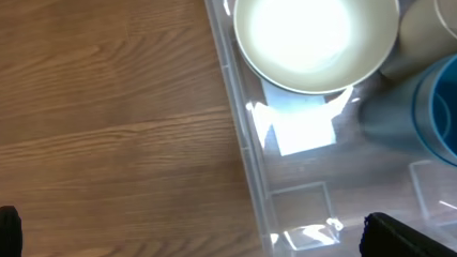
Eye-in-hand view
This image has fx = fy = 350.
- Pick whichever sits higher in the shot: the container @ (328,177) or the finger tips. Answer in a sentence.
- The container @ (328,177) is higher in the shot.
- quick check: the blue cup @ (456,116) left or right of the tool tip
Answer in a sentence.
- The blue cup @ (456,116) lies to the gripper's right.
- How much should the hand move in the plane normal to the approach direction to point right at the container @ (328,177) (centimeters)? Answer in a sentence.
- In the gripper's own frame, pointing the fingers straight at the container @ (328,177) calls for a shift of 16.6 cm right and 20.4 cm down.
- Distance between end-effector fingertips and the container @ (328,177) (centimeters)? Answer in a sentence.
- The distance separating the container @ (328,177) from the fingertips is 38.3 cm.
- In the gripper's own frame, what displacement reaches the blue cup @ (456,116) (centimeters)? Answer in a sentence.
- In the end effector's own frame, reaching the blue cup @ (456,116) takes a move of 26.1 cm right, 9.2 cm down and 23.2 cm forward.
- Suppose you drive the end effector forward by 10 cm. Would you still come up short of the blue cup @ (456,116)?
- yes
